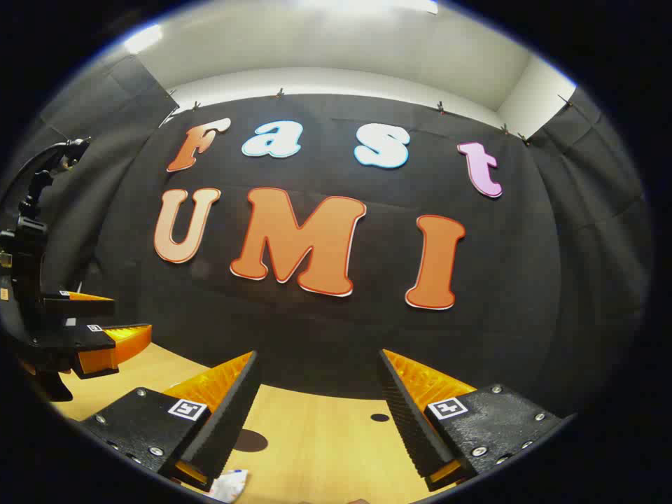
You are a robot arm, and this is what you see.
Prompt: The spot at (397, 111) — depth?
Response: Its depth is about 733 mm.

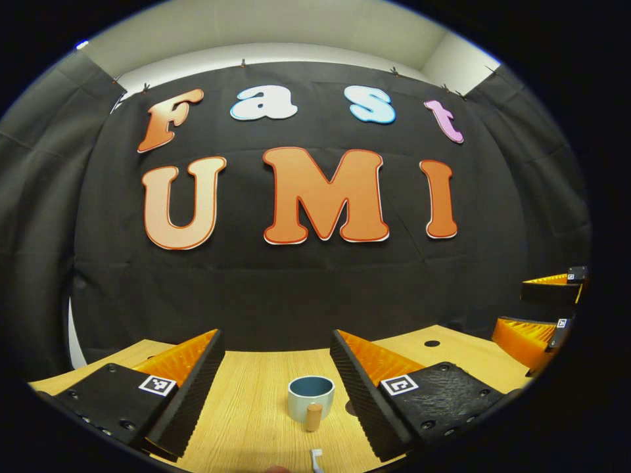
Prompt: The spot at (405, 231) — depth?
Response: Its depth is about 683 mm.

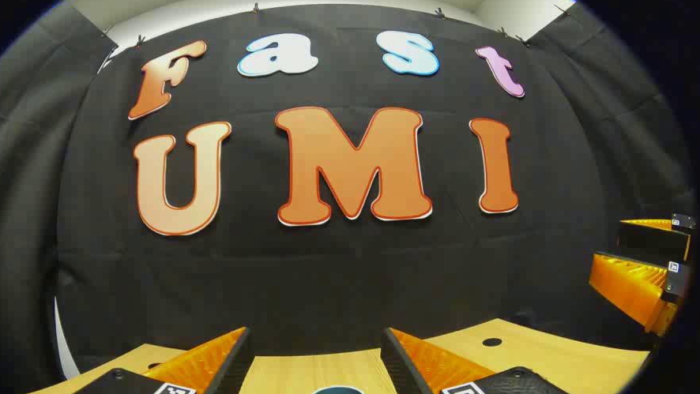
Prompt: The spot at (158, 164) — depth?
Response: Its depth is about 538 mm.

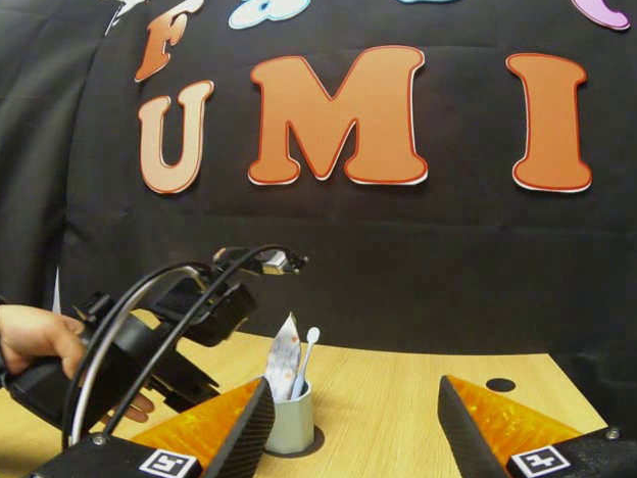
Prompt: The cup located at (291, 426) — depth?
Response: Its depth is about 302 mm.

